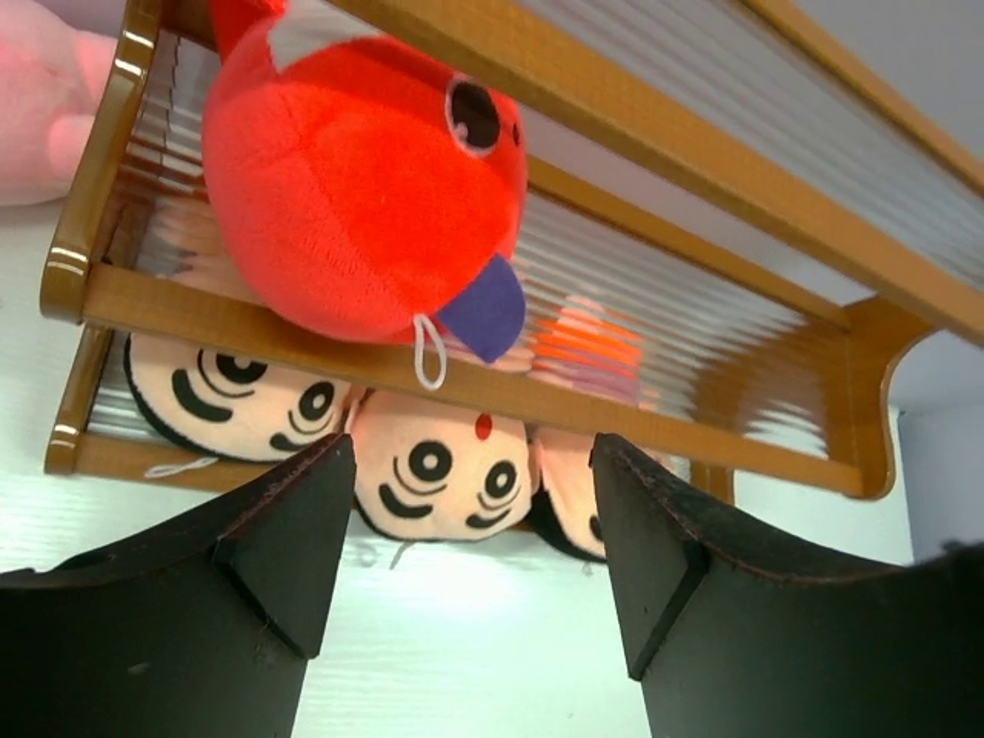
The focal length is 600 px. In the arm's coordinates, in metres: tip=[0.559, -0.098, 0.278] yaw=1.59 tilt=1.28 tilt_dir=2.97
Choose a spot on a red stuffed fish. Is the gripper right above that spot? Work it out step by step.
Red stuffed fish: at (366, 168)
Going straight down, the gripper lands at: (261, 526)
Error right in the picture: about -0.032 m (measured in the arm's xy plane; from this camera angle, the point appears right of the landing spot)
Error up in the picture: about 0.071 m
Picture right, in the arm's axes = (cos(yaw), sin(yaw)) = (cos(1.59), sin(1.59)) = (-0.019, 1.000)
Picture up, in the arm's axes = (-sin(yaw), cos(yaw)) = (-1.000, -0.019)
Move = error right * picture right + error up * picture up = -0.032 * (-0.019, 1.000) + 0.071 * (-1.000, -0.019) = (-0.070, -0.033) m
Target = tip + move = (0.559, -0.098) + (-0.070, -0.033) = (0.489, -0.131) m
Distance to move = sqrt((-0.070)^2 + (-0.033)^2) = 0.077 m
Lined up (within 0.02 m)? 0.077 >= 0.02, so no
